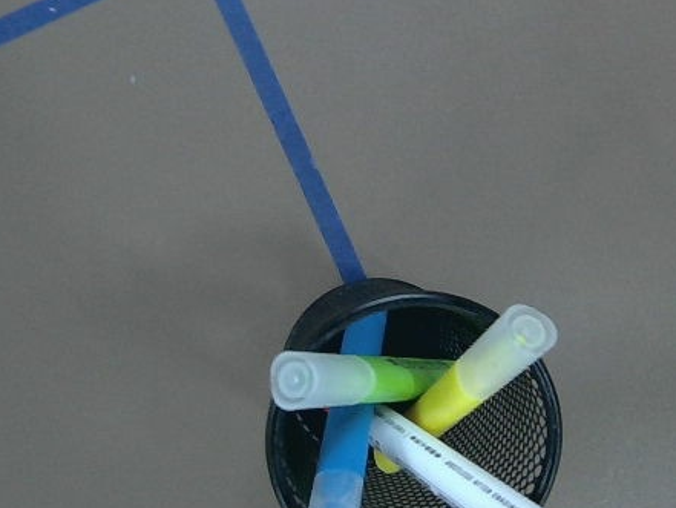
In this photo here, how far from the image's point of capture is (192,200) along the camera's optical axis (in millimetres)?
300

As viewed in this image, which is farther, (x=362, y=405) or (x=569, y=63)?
(x=569, y=63)

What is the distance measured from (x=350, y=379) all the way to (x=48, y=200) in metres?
0.164

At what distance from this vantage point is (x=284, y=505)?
0.702ft

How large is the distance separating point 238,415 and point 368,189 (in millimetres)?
113

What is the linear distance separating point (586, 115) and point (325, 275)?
133 millimetres

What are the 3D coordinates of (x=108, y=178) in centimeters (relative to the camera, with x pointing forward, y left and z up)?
(29.7, 9.7, 3.1)

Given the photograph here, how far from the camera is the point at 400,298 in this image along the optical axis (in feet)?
0.707

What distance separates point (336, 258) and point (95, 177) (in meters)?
0.107

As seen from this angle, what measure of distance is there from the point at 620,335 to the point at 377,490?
0.428 ft

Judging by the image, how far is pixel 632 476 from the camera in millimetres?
320

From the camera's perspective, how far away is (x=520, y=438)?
242mm

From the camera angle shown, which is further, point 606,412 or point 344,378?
point 606,412

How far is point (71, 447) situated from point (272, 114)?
16.6 cm

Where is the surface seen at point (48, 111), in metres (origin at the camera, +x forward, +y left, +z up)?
(0.294, 0.120, 0.059)

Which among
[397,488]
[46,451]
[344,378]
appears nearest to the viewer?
[344,378]

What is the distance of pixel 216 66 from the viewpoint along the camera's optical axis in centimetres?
29.9

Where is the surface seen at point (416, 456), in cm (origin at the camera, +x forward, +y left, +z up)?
(23.3, -2.6, -6.7)

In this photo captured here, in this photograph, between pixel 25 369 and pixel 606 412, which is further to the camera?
pixel 606 412

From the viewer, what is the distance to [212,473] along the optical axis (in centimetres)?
30.5

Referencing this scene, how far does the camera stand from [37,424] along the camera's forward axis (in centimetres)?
29.8

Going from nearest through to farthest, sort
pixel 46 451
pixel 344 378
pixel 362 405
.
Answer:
pixel 344 378 < pixel 362 405 < pixel 46 451

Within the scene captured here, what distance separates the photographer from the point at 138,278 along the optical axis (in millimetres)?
299
